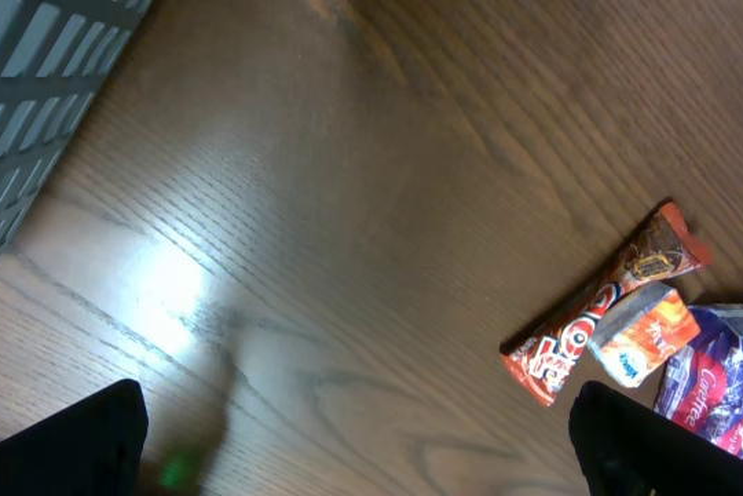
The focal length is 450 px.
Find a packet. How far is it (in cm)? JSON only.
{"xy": [663, 254], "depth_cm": 32.1}
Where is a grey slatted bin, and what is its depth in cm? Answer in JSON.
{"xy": [15, 57], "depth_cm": 15.0}
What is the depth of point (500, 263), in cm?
34.0
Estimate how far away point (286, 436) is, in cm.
36.2
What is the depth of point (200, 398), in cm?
34.2
